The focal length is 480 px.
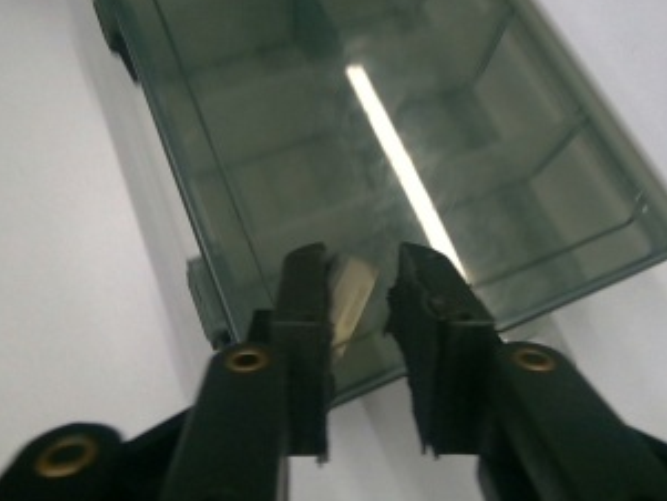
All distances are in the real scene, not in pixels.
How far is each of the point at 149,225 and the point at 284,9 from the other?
0.099m

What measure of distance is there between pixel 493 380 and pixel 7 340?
16.1 cm

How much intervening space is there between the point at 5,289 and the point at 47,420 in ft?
0.160

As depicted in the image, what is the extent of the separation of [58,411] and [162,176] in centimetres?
9.0

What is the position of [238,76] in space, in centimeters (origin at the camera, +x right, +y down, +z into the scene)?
(-4.0, -7.3, 20.0)

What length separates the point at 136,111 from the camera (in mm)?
194

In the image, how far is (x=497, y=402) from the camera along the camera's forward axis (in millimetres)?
69

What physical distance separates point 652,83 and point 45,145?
0.259m

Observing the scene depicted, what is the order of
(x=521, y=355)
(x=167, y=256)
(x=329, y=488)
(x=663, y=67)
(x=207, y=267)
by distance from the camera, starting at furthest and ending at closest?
(x=663, y=67) → (x=167, y=256) → (x=329, y=488) → (x=207, y=267) → (x=521, y=355)

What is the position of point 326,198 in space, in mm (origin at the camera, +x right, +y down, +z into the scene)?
(-3, -20, 185)

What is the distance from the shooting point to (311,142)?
19.2 cm

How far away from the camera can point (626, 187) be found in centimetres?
15.0

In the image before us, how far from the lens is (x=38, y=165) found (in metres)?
0.183

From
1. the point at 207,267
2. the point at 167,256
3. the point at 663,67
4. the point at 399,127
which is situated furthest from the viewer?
the point at 663,67

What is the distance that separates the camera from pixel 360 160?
0.192m

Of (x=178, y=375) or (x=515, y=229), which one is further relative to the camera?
(x=515, y=229)

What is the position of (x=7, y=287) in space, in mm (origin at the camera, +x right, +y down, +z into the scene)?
(-115, 13, 166)

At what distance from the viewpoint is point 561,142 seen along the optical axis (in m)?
0.164

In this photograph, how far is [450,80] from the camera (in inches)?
7.84

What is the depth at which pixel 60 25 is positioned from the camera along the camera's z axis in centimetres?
20.5

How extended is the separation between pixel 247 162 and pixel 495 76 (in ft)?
0.347

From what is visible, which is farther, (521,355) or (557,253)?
(557,253)

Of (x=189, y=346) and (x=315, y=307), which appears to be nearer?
(x=315, y=307)
